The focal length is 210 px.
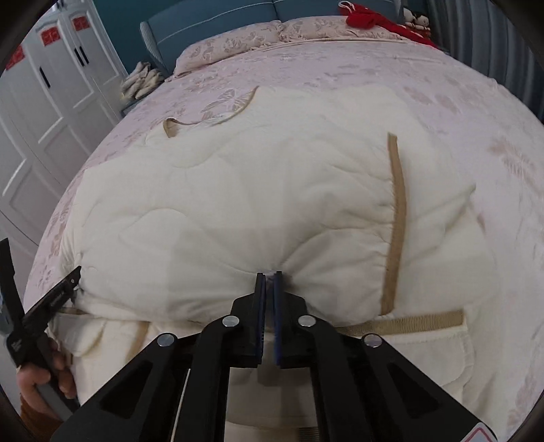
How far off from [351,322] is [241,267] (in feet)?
0.232

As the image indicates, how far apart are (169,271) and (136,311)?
0.159 ft

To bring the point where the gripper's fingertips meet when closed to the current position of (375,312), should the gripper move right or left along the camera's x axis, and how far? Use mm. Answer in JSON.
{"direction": "right", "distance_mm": 56}

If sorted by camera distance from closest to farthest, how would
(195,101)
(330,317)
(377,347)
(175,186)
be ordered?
1. (377,347)
2. (330,317)
3. (175,186)
4. (195,101)

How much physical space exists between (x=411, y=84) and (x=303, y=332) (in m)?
0.473

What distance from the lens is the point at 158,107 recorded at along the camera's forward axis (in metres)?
0.566

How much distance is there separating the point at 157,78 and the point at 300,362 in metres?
1.843

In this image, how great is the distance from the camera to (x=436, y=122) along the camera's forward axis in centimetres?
19.7

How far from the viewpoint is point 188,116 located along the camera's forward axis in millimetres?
377

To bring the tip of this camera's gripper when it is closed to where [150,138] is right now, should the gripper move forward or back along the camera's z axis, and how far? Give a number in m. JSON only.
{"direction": "forward", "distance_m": 0.171}

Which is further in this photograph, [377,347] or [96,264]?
[96,264]

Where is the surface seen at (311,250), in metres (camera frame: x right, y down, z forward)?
(0.021, 0.012, 0.115)

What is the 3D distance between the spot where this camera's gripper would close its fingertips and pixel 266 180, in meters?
0.067

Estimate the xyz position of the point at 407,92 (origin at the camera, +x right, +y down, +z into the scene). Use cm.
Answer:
(23.6, -23.8, 25.6)

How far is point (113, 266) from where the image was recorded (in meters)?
0.128

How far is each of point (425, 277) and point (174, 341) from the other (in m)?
0.143

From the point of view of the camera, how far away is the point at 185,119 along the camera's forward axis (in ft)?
1.229

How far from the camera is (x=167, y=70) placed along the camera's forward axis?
111.2 centimetres

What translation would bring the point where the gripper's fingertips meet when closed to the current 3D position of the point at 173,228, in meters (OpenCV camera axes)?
(-0.069, -0.036, 0.004)

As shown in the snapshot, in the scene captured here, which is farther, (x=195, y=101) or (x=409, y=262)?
(x=195, y=101)

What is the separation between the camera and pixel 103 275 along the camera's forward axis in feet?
0.417

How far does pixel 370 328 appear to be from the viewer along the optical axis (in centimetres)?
10.4

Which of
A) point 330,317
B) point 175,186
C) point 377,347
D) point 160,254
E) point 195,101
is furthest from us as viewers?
point 195,101

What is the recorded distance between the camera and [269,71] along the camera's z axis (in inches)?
17.76

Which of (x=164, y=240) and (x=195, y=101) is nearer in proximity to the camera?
(x=164, y=240)

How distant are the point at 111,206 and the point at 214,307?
0.498 ft

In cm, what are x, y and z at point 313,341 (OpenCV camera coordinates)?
(1.4, 4.0, 6.5)
